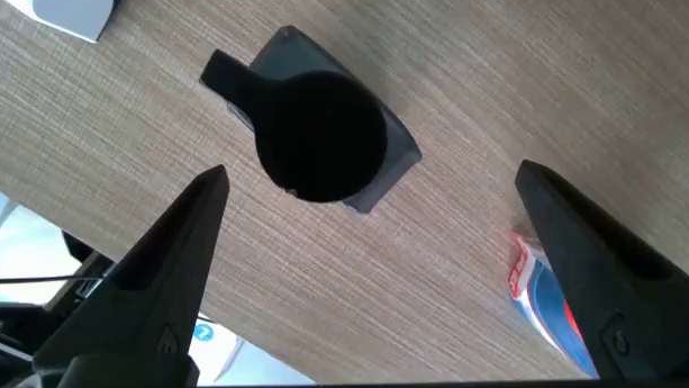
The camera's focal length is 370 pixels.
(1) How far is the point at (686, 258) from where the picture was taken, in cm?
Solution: 23.8 cm
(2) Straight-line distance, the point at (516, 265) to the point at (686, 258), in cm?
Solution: 11.2 cm
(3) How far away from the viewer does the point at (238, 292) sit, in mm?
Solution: 235 mm
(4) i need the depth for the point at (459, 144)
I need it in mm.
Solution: 214 mm
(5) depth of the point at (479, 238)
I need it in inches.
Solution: 9.0 in
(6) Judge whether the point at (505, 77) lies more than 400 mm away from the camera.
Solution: no
